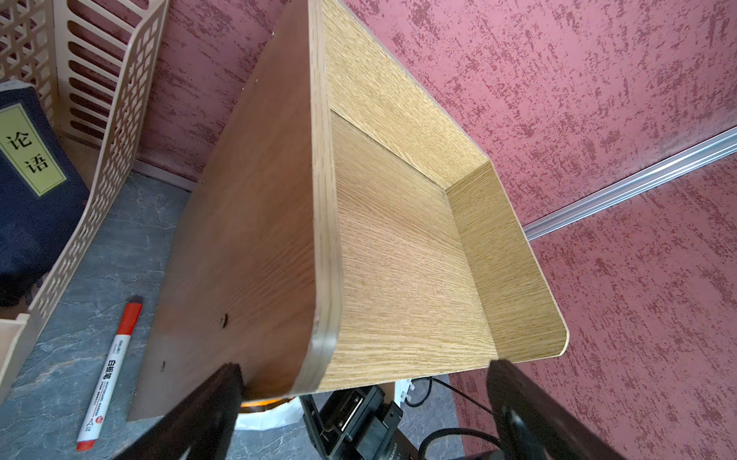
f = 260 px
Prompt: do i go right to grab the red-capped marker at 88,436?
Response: nope

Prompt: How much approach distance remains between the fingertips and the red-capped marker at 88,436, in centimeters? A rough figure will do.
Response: 9 cm

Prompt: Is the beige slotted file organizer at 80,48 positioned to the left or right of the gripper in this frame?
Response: left

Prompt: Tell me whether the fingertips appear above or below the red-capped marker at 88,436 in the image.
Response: above

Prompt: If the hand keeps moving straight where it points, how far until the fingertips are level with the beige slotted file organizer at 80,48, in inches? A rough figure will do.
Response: 11 in

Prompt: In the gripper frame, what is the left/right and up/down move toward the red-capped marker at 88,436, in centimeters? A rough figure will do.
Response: 29 cm left, 22 cm down

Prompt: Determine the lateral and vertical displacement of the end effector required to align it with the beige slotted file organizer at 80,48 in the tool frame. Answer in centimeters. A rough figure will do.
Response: 32 cm left, 13 cm up

